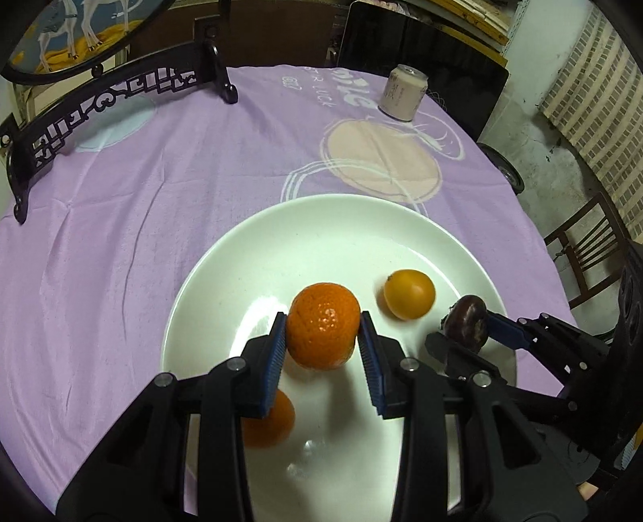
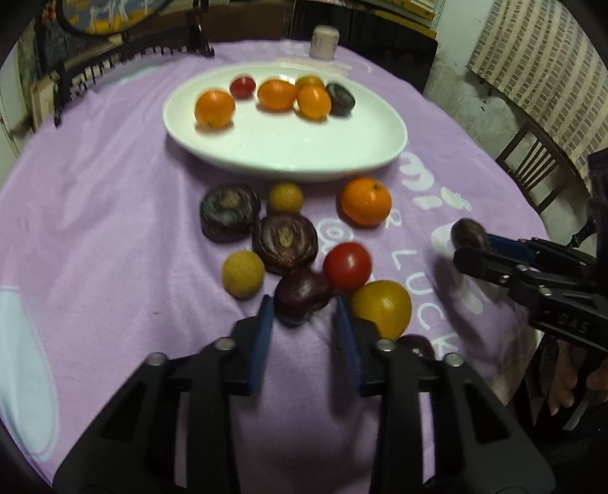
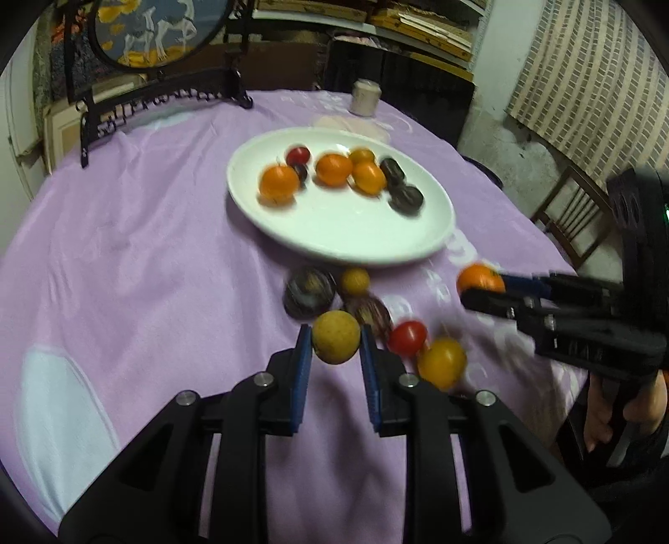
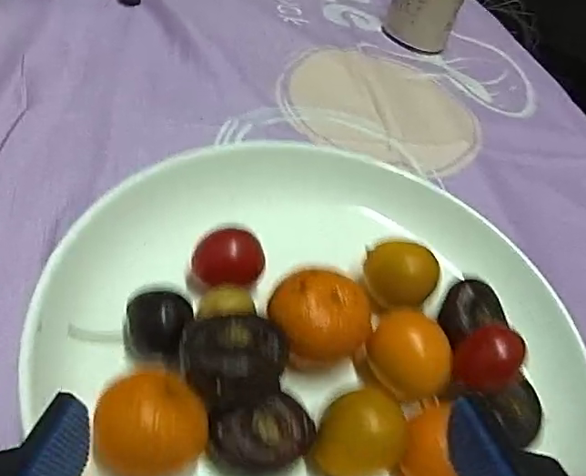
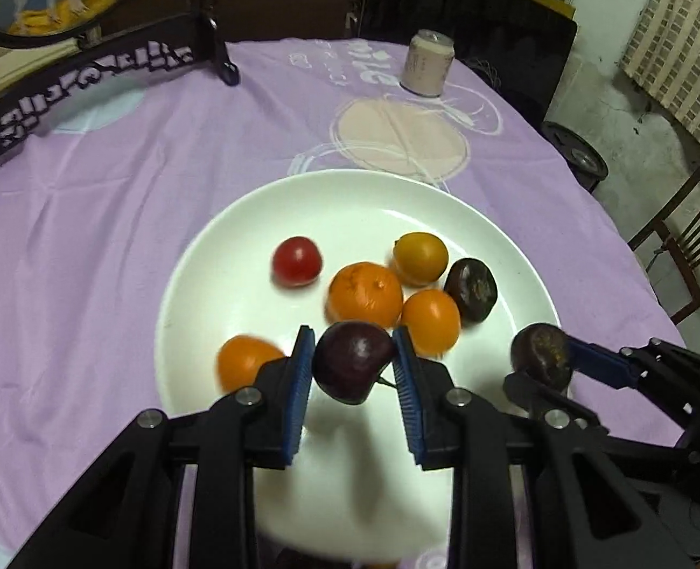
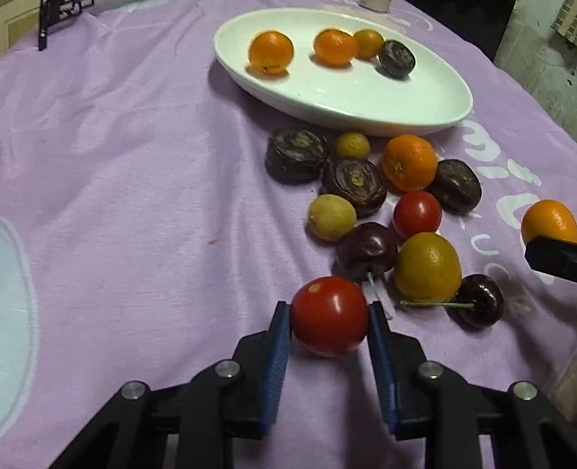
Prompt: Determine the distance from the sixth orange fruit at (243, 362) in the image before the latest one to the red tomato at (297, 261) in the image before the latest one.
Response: 0.073 m

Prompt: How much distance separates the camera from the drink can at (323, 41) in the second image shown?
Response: 0.405 m

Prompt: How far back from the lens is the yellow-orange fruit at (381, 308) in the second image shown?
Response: 0.107 m

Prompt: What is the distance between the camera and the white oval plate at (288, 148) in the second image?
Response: 0.202 m

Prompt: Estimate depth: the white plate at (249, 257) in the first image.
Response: 0.161 m

